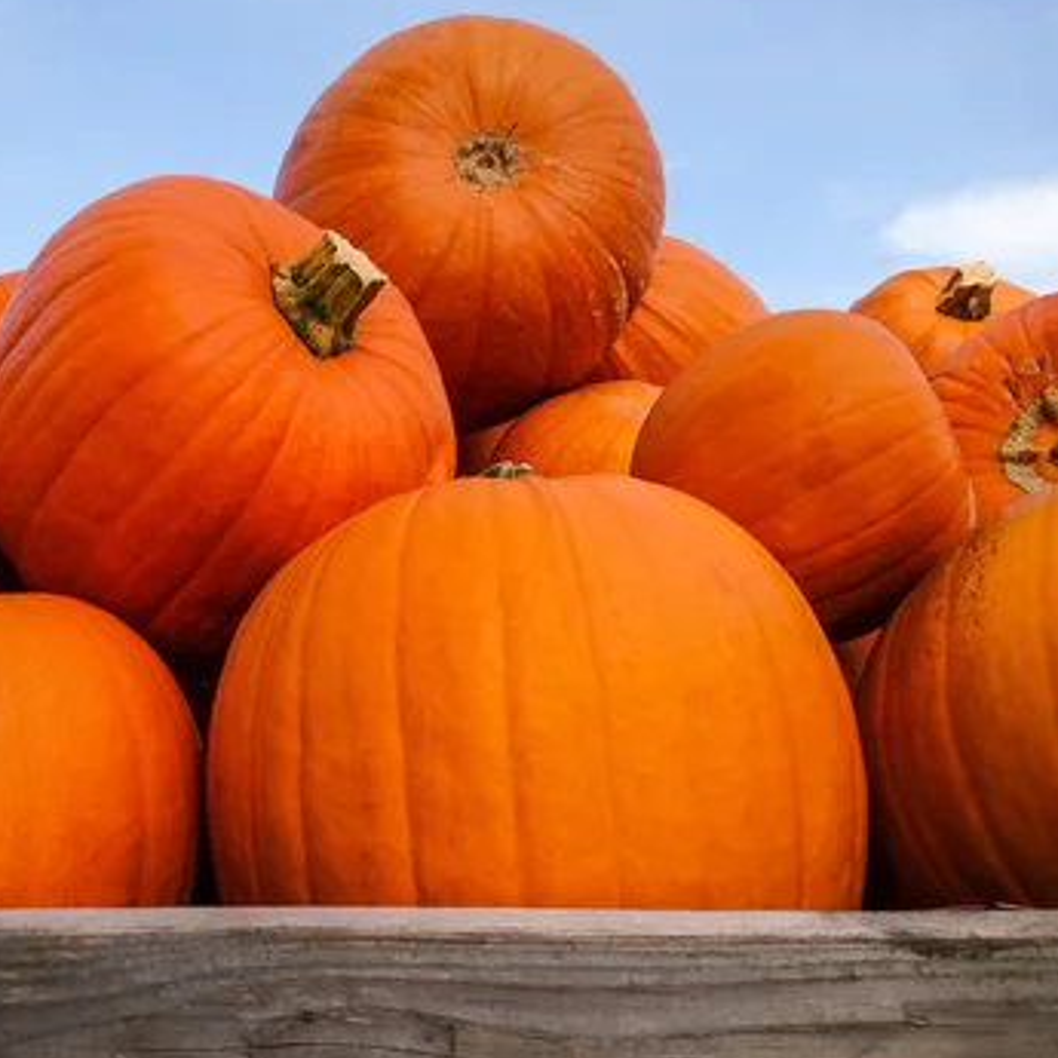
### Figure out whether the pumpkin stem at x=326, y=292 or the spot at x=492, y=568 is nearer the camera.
The spot at x=492, y=568.

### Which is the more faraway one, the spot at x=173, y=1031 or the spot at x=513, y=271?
The spot at x=513, y=271 sits farther back.

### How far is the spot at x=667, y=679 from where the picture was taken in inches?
Depth: 32.5 inches.

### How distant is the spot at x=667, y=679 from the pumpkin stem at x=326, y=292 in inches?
Estimated: 10.9 inches.

